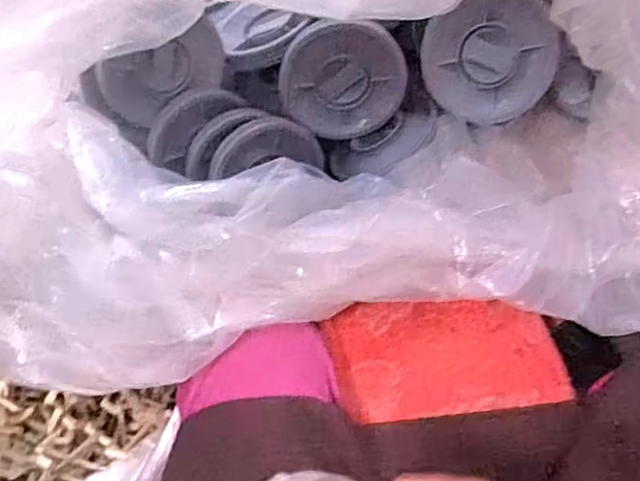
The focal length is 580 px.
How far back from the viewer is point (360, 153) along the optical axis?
2.138 ft

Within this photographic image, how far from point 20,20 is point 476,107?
17.34 inches

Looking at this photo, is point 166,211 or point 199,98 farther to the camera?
point 199,98

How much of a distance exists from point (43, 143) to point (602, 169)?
49.5cm

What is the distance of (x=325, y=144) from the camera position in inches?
26.92

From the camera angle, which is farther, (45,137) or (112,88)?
(112,88)

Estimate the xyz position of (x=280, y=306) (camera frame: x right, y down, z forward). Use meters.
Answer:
(-0.030, 0.050, 0.437)

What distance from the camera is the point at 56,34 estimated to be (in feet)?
1.529

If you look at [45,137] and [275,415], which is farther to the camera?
[45,137]

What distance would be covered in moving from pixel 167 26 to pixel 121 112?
0.144m

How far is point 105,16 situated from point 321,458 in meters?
0.395

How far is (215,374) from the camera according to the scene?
441mm

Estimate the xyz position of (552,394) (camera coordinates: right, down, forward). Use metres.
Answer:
(0.183, 0.121, 0.452)

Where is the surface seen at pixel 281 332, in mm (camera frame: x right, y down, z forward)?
(-30, 72, 451)

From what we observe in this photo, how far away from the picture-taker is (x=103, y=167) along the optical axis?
18.46 inches

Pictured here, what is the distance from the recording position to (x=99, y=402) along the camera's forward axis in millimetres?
621

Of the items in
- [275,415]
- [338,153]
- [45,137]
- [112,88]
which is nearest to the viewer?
[275,415]

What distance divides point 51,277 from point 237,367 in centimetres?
19.1

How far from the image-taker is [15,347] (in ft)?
1.502

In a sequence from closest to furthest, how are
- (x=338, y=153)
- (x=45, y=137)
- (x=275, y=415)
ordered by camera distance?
(x=275, y=415) < (x=45, y=137) < (x=338, y=153)

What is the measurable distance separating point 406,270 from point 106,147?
0.264 meters

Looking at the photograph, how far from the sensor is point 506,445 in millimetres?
442

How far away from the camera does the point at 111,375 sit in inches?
17.11
